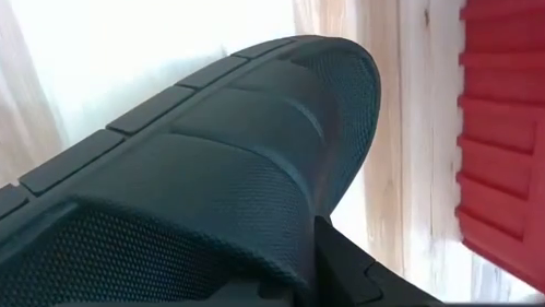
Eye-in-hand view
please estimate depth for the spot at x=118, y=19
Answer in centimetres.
I'd say 17.8cm.

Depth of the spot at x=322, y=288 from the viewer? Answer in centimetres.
Around 7.6cm.

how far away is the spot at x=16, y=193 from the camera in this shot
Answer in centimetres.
About 7.8cm from the camera.

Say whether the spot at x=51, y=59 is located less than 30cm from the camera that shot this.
Yep

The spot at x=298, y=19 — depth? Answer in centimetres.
The depth is 21.4cm.

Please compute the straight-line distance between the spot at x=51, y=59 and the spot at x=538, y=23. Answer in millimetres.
Roughly 273mm.

